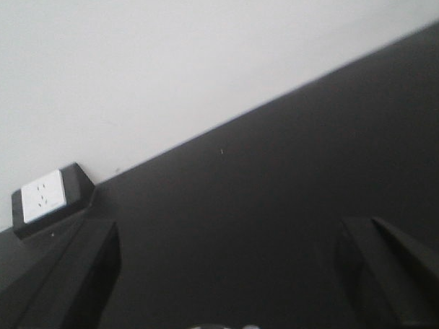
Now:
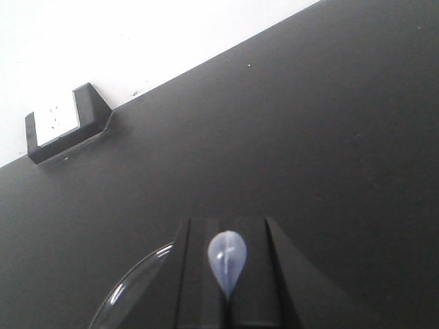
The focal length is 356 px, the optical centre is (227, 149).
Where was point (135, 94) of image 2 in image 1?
[117, 170]
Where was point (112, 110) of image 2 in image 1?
[96, 186]
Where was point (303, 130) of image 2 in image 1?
[269, 220]
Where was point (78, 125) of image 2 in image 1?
[64, 203]
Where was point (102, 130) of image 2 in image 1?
[86, 207]
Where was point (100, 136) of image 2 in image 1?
[84, 213]
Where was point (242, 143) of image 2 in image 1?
[218, 229]
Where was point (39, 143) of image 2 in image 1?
[25, 220]
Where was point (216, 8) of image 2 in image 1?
[193, 100]
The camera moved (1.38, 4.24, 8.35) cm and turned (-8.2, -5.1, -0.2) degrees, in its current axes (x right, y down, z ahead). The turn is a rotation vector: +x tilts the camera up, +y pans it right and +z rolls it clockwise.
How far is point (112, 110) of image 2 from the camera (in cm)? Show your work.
In image 1: (96, 186)
Lens distortion: small
With the camera's turn undone = (96, 186) rotated by (8.2, 5.1, 0.2) degrees = (131, 134)
Disparity in y = 134 - 110 = 24 px
Pixels from centre = 134 - 149 = -15 px
Depth = (focal length * move down - pixels from centre * move ahead) / disparity = (356 * 4.24 - (-15) * 8.35) / 24 = (1509.44 - (-125.25)) / 24 = 1634.69 / 24 = 68.1 cm
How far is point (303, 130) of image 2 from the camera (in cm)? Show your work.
In image 1: (269, 220)
Lens distortion: small
With the camera's turn undone = (269, 220) rotated by (8.2, 5.1, 0.2) degrees = (300, 169)
Disparity in y = 169 - 130 = 39 px
Pixels from centre = 169 - 149 = 20 px
Depth = (focal length * move down - pixels from centre * move ahead) / disparity = (356 * 4.24 - 20 * 8.35) / 39 = (1509.44 - 167) / 39 = 1342.44 / 39 = 34.4 cm
